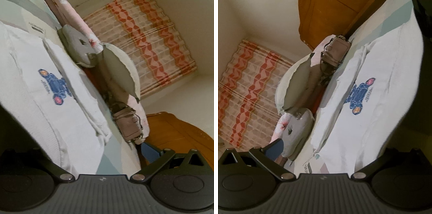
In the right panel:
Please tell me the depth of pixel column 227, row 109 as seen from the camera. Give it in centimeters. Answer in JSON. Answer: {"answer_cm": 213.7}
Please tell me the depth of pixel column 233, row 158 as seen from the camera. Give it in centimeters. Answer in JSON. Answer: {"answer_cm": 6.7}
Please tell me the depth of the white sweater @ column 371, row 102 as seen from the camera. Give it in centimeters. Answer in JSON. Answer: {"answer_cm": 23.9}
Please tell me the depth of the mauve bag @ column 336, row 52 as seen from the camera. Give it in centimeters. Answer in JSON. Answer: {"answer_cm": 76.9}
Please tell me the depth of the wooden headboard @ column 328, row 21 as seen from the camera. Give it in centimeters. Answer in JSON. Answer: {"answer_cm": 96.3}
